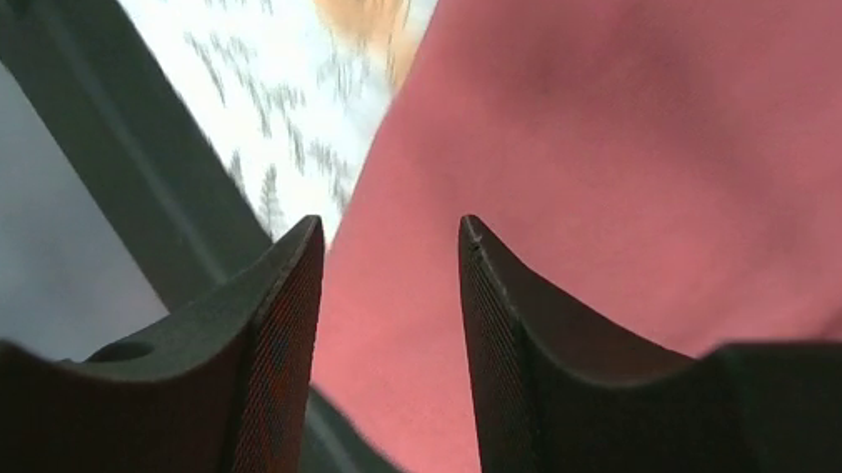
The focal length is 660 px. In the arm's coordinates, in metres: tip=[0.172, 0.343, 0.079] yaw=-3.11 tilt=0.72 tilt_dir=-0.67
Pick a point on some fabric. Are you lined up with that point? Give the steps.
Fabric: pixel (667, 82)
Spot straight below the gripper: (511, 134)
Gap right in the picture ≈ 0.042 m
Gap up in the picture ≈ 0.026 m
Picture right, in the arm's axes = (cos(yaw), sin(yaw)) = (cos(-3.11), sin(-3.11)) = (-1.000, -0.032)
Picture up, in the arm's axes = (-sin(yaw), cos(yaw)) = (0.032, -1.000)
Move = gap right × picture right + gap up × picture up = 0.042 × (-1.000, -0.032) + 0.026 × (0.032, -1.000) = (-0.041, -0.027) m
New position = tip + move = (0.172, 0.343) + (-0.041, -0.027) = (0.131, 0.316) m
Length of the move = √((-0.041)² + (-0.027)²) = 0.049 m
Lined up (within 0.02 m)? 0.049 ≥ 0.02, so no
